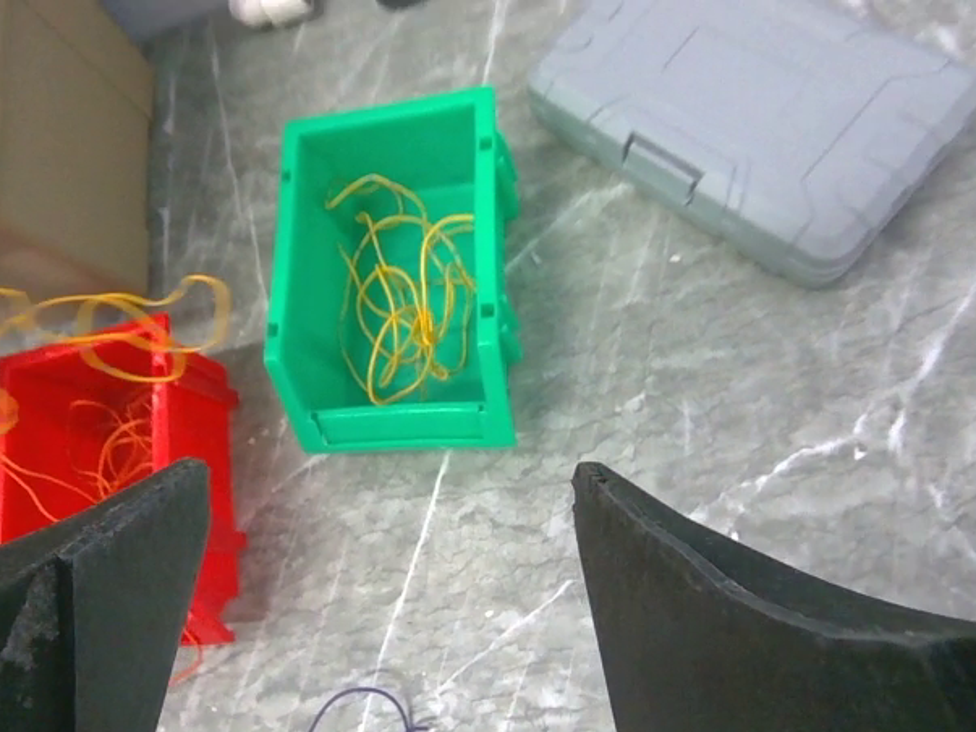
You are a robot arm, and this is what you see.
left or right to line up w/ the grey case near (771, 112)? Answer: right
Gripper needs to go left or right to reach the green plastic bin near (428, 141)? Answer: right
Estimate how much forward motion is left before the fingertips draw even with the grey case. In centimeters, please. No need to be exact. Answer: 24 cm
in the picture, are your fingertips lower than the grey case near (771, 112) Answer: yes
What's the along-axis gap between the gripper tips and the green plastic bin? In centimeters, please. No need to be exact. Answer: 28 cm
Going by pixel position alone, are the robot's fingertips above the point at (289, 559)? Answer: yes
